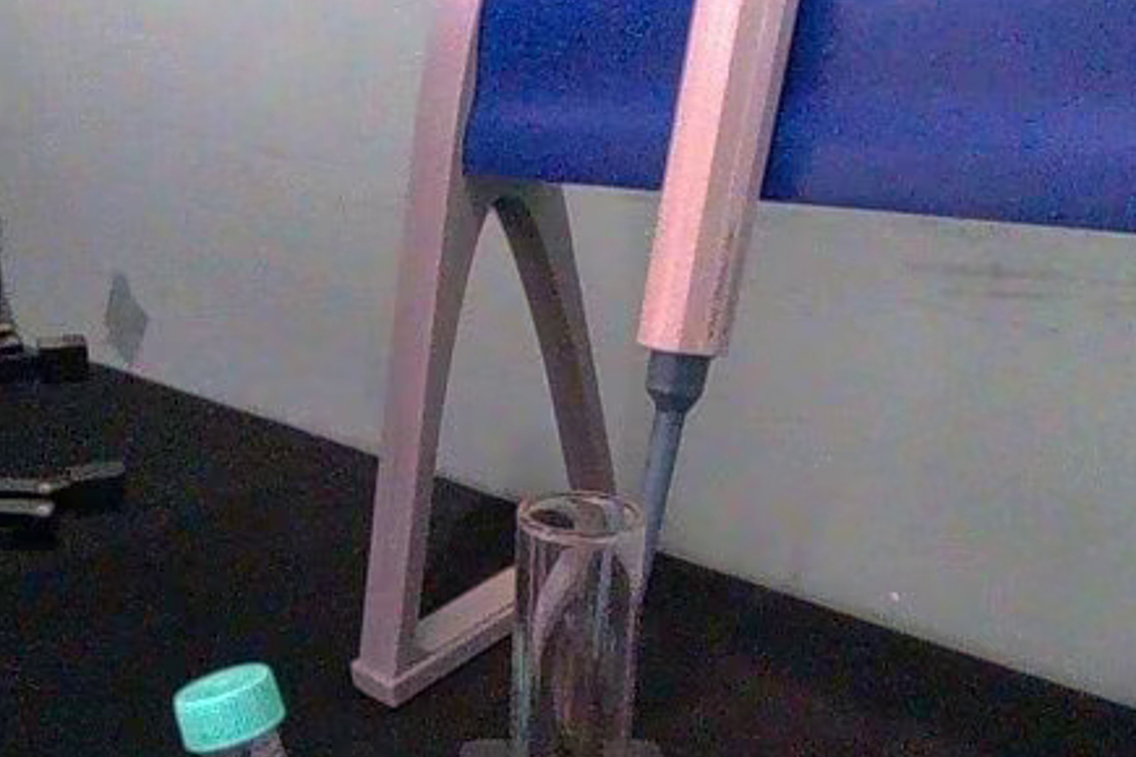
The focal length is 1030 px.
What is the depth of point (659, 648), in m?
0.44
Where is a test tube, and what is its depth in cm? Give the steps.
Location: (591, 562)
Opposite edges: (512, 732), (626, 737)
Span in the image = sqrt((626 - 512)**2 + (737 - 732)**2) = 114 px
Actual span ~ 1.5 cm
Depth = focal length * actual span / span in the image = 1030 * 1.5 / 114 = 13.6 cm
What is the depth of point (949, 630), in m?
0.44
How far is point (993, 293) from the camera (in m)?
0.39
